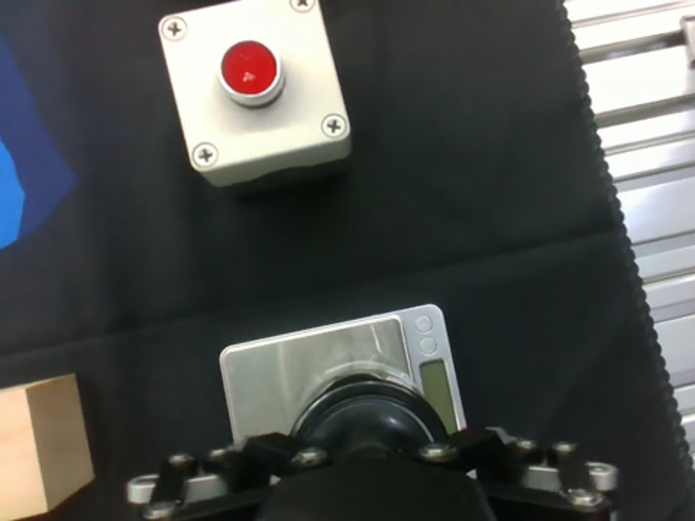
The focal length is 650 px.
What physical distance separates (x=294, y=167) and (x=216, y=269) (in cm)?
8.5

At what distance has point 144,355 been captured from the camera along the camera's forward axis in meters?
0.378

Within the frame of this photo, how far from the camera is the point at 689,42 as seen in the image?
0.389m

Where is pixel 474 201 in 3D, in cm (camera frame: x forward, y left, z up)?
(38.5, -7.5, 3.5)

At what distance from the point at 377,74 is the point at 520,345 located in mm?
182

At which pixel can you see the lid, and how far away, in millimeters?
[368, 420], 217 millimeters

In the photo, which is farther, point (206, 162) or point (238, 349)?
point (238, 349)

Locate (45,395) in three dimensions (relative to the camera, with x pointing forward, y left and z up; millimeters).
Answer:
(341, 152, -68)

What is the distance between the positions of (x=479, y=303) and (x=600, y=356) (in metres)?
0.077

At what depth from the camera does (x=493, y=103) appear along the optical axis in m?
0.389

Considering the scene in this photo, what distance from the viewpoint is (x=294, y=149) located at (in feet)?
0.991

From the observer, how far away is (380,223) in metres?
0.384

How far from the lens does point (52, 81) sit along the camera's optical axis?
0.388 meters

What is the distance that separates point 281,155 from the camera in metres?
0.305

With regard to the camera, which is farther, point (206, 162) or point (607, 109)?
point (607, 109)

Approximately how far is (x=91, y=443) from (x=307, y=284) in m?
0.148

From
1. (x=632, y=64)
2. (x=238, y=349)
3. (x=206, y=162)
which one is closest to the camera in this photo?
(x=206, y=162)

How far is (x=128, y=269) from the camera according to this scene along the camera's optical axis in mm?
382
